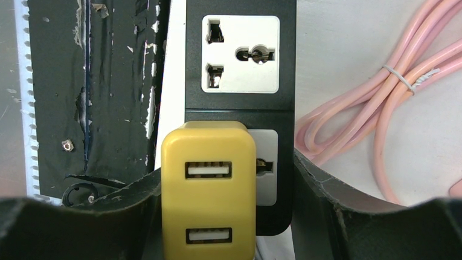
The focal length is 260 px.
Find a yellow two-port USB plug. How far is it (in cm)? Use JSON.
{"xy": [208, 198], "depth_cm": 7.0}
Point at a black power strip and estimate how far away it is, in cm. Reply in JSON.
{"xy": [241, 11], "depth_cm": 11.2}
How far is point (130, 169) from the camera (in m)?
0.242
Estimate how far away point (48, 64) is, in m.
0.224
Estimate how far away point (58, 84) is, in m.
0.227
